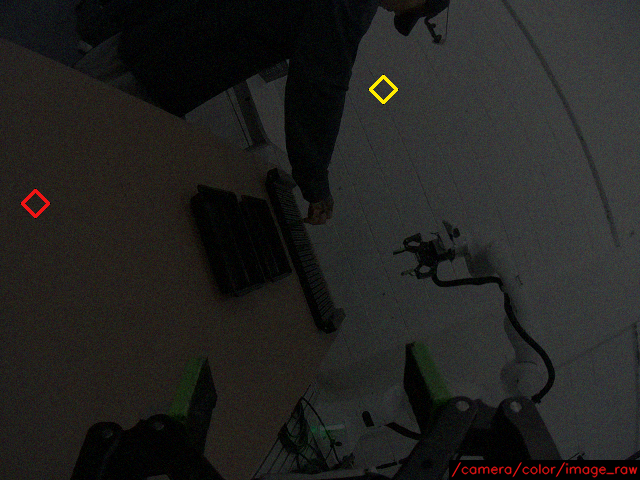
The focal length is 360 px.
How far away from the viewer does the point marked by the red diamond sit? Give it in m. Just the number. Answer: 0.266
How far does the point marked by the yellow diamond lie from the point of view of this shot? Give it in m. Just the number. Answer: 2.104
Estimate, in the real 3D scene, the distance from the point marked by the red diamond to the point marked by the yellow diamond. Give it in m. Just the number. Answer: 2.169
